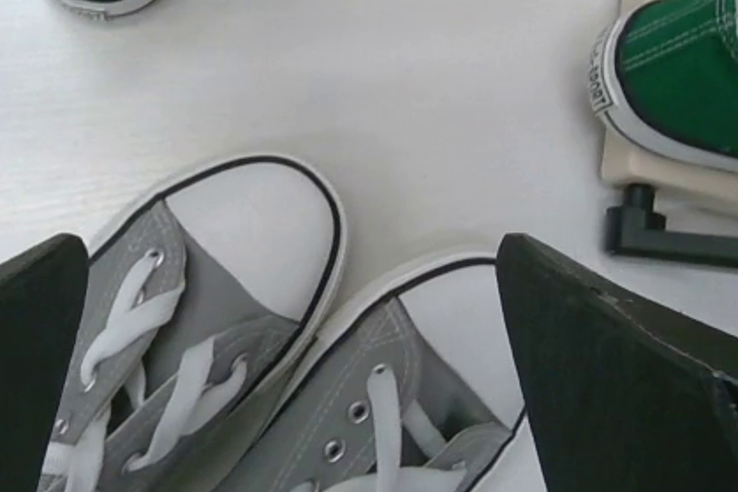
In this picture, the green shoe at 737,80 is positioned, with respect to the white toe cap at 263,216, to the right.
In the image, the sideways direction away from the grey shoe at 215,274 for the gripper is right.
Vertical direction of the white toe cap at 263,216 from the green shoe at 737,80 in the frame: down
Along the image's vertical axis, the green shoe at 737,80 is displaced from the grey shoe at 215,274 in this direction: up.
